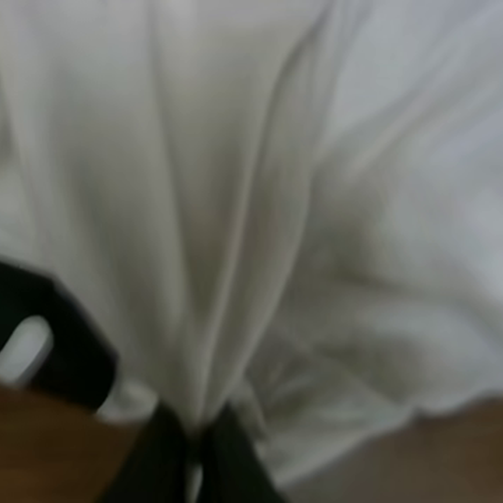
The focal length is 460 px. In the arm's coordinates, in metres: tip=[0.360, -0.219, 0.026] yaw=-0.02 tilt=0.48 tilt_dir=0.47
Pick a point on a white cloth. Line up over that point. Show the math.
White cloth: pixel (316, 183)
Going straight down, the gripper lands at: (132, 334)
Error right in the picture ~ 0.066 m
Error up in the picture ~ 0.042 m
Picture right, in the arm's axes = (cos(yaw), sin(yaw)) = (cos(-0.02), sin(-0.02)) = (1.000, -0.020)
Picture up, in the arm's axes = (-sin(yaw), cos(yaw)) = (0.020, 1.000)
Move = error right * picture right + error up * picture up = 0.066 * (1.000, -0.020) + 0.042 * (0.020, 1.000) = (0.067, 0.041) m
Target = tip + move = (0.360, -0.219) + (0.067, 0.041) = (0.427, -0.178) m
Length of the move = sqrt(0.067**2 + 0.041**2) = 0.079 m
Lined up already (within 0.02 m)? 0.079 >= 0.02, so no
